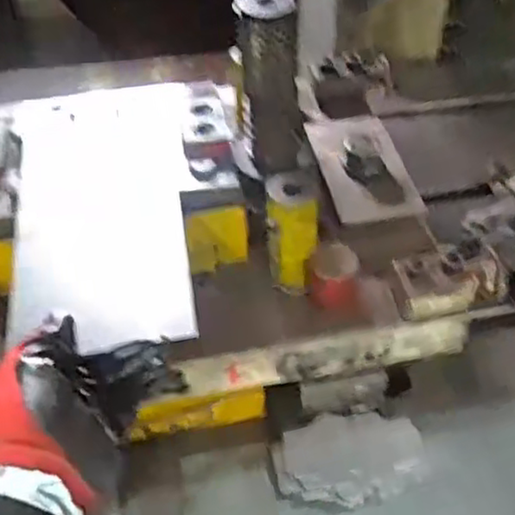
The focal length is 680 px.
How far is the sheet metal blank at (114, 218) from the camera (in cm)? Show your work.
Opposite edges: (102, 89), (102, 350)
True size ~ 20.7 cm
Size in pixels = 350 - 89 = 261 px
Depth = focal length * true size / size in pixels = 680 * 20.7 / 261 = 53.9 cm
